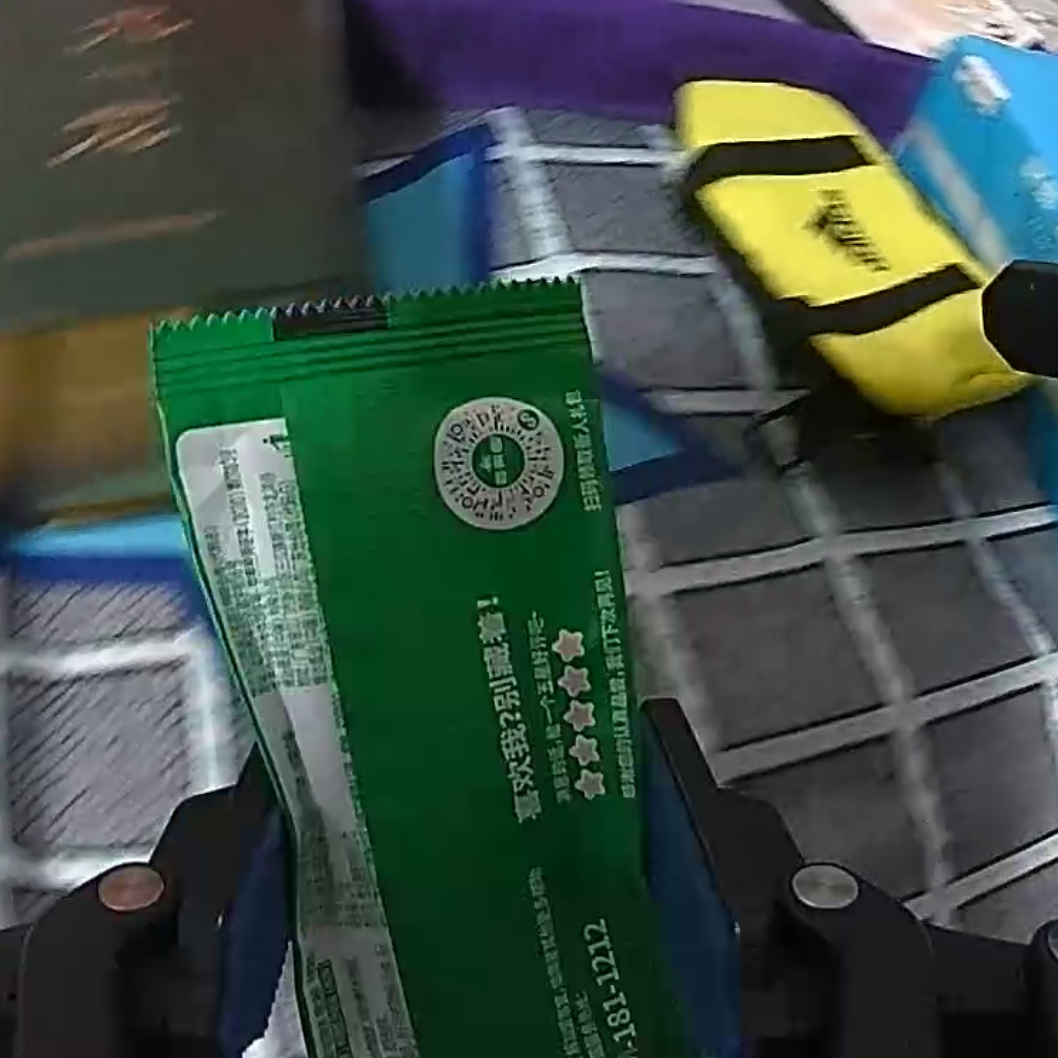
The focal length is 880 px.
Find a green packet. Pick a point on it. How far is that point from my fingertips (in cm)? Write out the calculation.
Where the fingertips would meet: pixel (473, 727), depth ≈ 13.1 cm
Green packet: pixel (389, 476), depth ≈ 10.1 cm
Forward = object depth − fingertip depth = 10.1 − 13.1 = -3.0 cm
Right of the fingertips ≈ -1.0 cm
Down from the fingertips ≈ -3.7 cm
Total distance = √(forward² + right² + down²) = √((-3.0)² + (-1.0)² + (-3.7)²) = 4.9 cm
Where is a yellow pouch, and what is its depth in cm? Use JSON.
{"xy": [857, 270], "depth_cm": 19.1}
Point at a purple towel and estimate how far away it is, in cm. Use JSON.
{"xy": [588, 39], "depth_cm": 20.5}
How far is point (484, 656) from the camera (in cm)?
10.1
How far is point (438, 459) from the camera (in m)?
0.10
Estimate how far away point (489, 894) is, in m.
0.10
